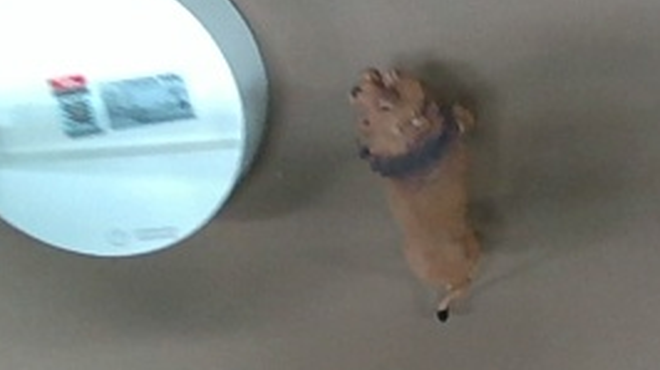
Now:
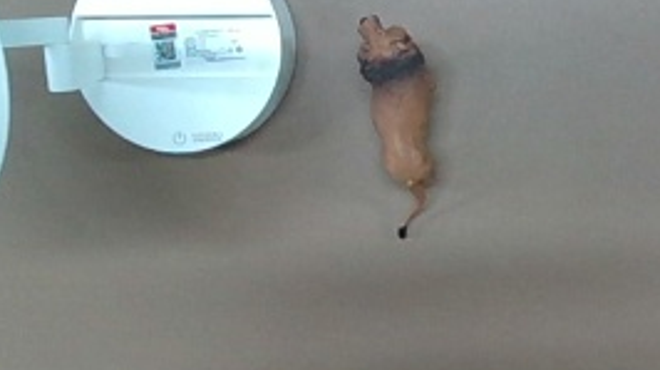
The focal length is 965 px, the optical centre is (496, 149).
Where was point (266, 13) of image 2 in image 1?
[214, 65]
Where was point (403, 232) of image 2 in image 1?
[443, 314]
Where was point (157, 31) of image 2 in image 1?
[59, 85]
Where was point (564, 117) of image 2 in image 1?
out of view
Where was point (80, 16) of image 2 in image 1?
out of view
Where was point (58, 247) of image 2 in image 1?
out of view
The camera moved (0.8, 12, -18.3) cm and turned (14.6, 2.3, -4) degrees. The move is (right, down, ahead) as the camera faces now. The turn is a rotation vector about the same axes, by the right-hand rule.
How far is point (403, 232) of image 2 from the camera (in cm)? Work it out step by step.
In image 1: (443, 314)
Lens distortion: small
Without the rotation = (443, 314) rotated by (-14.6, -2.3, 4) degrees = (376, 580)
Shift in y = 580 - 232 = 348 px
Pixels from centre = 580 - 149 = 431 px
Depth = (focal length × move down - pixels from centre × move ahead) / shift = (965 × 12 - 431 × (-18.3)) / 348 = (11580 - (-7887.3)) / 348 = 19467.3 / 348 = 55.9 cm
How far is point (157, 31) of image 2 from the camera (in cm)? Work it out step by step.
In image 1: (59, 85)
Lens distortion: small
Without the rotation = (59, 85) rotated by (-14.6, -2.3, 4) degrees = (3, 301)
Shift in y = 301 - 31 = 270 px
Pixels from centre = 301 - 149 = 152 px
Depth = (focal length × move down - pixels from centre × move ahead) / shift = (965 × 12 - 152 × (-18.3)) / 270 = (11580 - (-2781.6)) / 270 = 14361.6 / 270 = 53.2 cm
